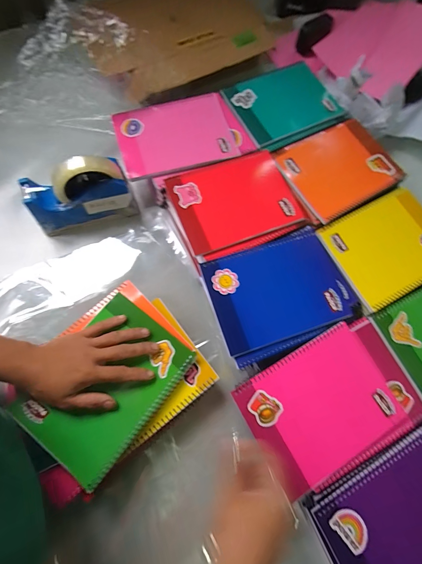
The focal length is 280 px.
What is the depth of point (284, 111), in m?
0.538
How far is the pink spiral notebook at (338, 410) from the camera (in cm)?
38.0
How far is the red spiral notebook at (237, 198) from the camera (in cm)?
46.7
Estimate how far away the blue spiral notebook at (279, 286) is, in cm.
42.8
